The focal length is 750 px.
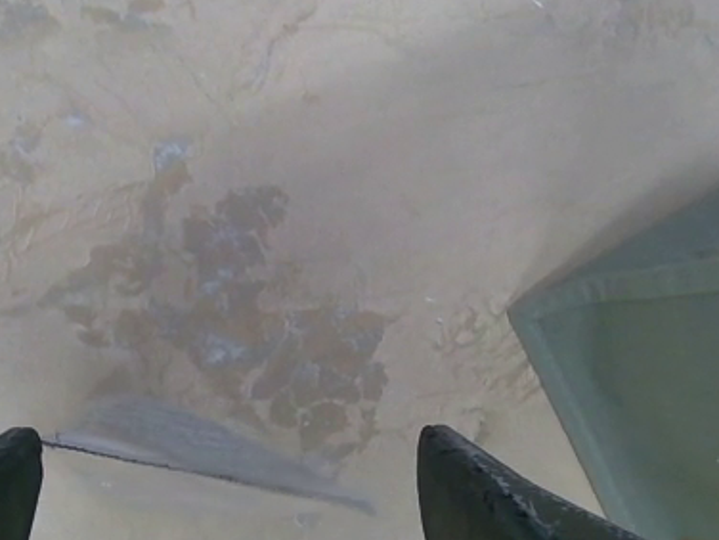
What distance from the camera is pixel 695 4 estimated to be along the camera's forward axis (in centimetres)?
54.7

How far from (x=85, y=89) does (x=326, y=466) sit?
22.2 cm

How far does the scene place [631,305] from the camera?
1.236 feet

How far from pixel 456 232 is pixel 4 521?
340 millimetres

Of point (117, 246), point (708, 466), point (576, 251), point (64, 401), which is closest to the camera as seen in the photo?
point (64, 401)

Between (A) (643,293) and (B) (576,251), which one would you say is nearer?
(A) (643,293)

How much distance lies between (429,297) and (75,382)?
19.2 cm

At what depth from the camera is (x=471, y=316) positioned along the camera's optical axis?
0.423 meters

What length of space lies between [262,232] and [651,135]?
275 mm

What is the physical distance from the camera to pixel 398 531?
38.1 centimetres

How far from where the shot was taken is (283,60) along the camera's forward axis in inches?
15.97

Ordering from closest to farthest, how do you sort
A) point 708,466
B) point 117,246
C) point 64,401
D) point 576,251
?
point 64,401 → point 117,246 → point 708,466 → point 576,251

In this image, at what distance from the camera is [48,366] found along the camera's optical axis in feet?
1.064

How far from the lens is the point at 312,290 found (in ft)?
1.269

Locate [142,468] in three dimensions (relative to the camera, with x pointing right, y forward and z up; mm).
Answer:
(-101, 333, -92)

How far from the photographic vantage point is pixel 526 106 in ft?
1.538

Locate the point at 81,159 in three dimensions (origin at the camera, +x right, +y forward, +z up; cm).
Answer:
(-13.4, 34.9, 5.3)

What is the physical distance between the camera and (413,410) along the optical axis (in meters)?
0.398

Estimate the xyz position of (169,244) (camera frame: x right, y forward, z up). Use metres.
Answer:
(-0.094, 0.359, 0.013)

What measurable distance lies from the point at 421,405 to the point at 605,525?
30.6 cm

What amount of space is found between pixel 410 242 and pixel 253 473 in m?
0.152

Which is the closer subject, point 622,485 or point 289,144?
point 289,144
